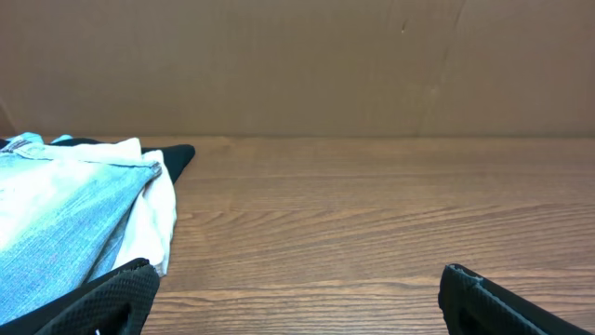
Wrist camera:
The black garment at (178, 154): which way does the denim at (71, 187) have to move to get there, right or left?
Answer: Right
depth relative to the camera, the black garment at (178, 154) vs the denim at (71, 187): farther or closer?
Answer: Farther
